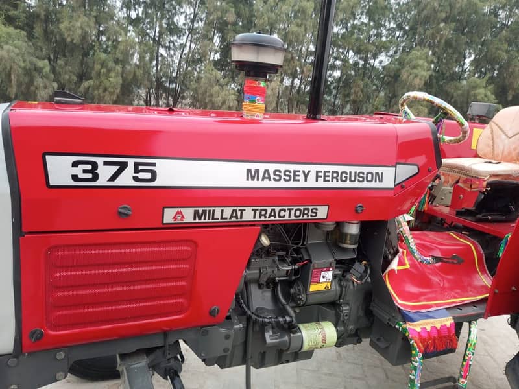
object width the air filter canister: 0.10 metres.
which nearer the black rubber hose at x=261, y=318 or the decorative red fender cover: The black rubber hose.
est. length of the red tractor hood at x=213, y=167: 1.30 metres.
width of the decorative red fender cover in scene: 0.42 metres.
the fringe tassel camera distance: 2.20 metres.
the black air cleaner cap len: 0.17 metres.
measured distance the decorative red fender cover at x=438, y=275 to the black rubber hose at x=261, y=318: 0.83 metres.
